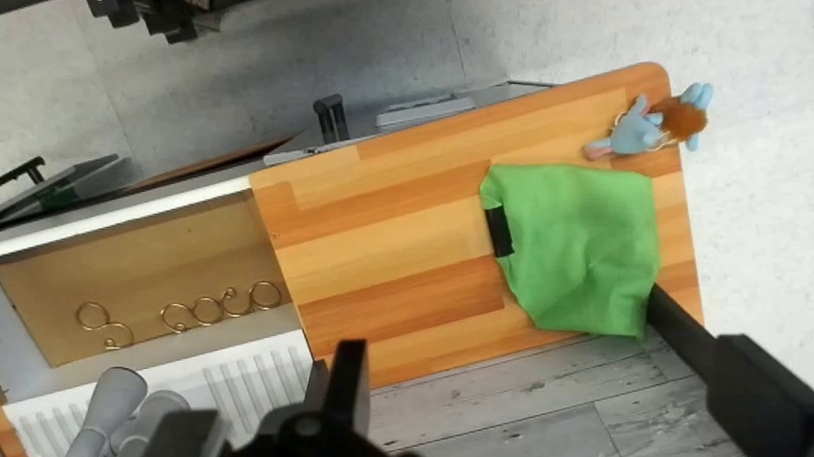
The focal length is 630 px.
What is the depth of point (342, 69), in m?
1.095
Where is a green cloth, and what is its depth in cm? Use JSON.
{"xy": [580, 267], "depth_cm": 60.7}
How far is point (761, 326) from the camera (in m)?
1.350
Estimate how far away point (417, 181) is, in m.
0.583
